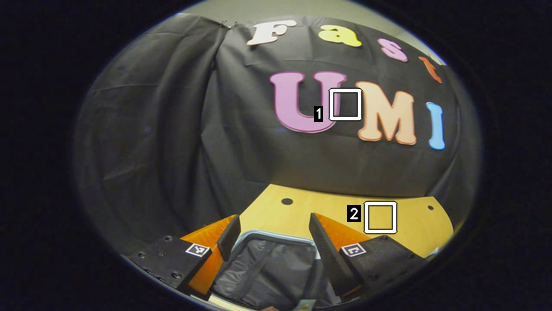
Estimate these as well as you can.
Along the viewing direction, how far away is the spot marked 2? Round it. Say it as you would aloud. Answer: forty centimetres
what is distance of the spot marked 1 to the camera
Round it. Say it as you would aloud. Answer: forty-seven centimetres
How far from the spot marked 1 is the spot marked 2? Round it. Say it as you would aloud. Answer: fifty-five centimetres
